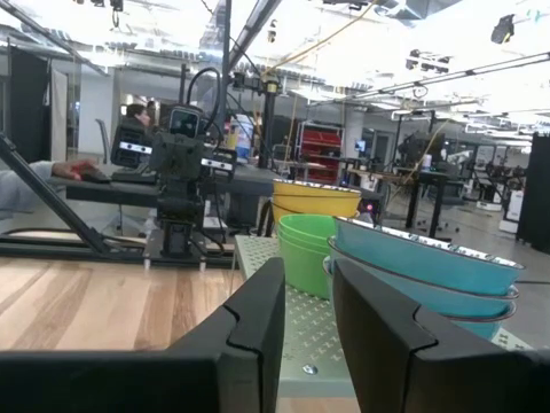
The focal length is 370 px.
Query: Do you think the spot at pixel column 109, row 339 or the spot at pixel column 253, row 18 is closer to the camera?
Options: the spot at pixel column 253, row 18 | the spot at pixel column 109, row 339
Result: the spot at pixel column 109, row 339
Query: Please report the distance between the lens and the spot at pixel column 159, row 60.
Options: 9.07 metres | 4.55 metres
Result: 4.55 metres
Query: Which lies at a shorter distance from the camera: the spot at pixel column 524, row 322 or the spot at pixel column 173, row 314?
Options: the spot at pixel column 173, row 314 | the spot at pixel column 524, row 322
Result: the spot at pixel column 173, row 314
Query: How far away does the spot at pixel column 397, row 102 sit from the point where this was shot?
Options: 3.44 metres | 5.14 metres | 7.68 metres | 2.31 metres
Result: 5.14 metres
Query: Q: distance between the spot at pixel column 524, row 322 and the spot at pixel column 338, row 43?
Options: 3.67 metres | 5.88 metres | 2.29 metres
Result: 3.67 metres
Query: Depth reading at the spot at pixel column 338, row 43?
Options: 0.61 metres | 1.20 metres | 2.38 metres | 4.71 metres
Result: 4.71 metres
